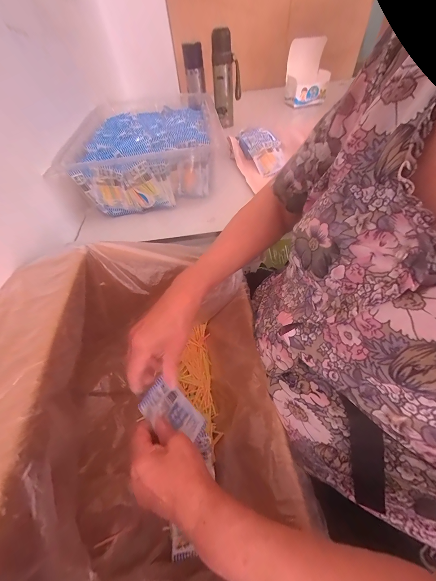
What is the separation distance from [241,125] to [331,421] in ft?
5.03

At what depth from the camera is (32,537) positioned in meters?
0.17

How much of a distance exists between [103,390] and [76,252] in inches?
10.94

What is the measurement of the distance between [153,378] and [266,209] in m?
0.29

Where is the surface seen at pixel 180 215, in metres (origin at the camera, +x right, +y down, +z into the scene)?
(-0.094, -0.186, 0.552)

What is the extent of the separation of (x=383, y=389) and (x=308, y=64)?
1205mm

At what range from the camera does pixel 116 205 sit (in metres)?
0.52

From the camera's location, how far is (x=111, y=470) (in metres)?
0.37

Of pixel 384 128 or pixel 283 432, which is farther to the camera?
pixel 283 432

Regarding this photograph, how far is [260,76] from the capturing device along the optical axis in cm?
122.0

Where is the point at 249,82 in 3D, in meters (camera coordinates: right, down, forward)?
(0.169, -1.120, 1.204)

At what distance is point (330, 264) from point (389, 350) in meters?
0.08

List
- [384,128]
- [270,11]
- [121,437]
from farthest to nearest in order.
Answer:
1. [270,11]
2. [121,437]
3. [384,128]

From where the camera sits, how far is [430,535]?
0.738ft

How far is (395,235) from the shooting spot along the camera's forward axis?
0.16 meters

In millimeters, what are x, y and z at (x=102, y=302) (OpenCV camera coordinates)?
(-193, 20, 373)

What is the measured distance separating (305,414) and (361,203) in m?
0.21

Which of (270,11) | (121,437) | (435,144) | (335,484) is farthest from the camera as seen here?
(270,11)

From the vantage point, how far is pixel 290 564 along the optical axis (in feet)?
0.54

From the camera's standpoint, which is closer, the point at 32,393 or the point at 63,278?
the point at 32,393

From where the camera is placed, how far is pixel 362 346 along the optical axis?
17.6cm

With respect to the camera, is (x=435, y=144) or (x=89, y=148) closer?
(x=435, y=144)

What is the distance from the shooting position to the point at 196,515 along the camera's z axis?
0.649ft
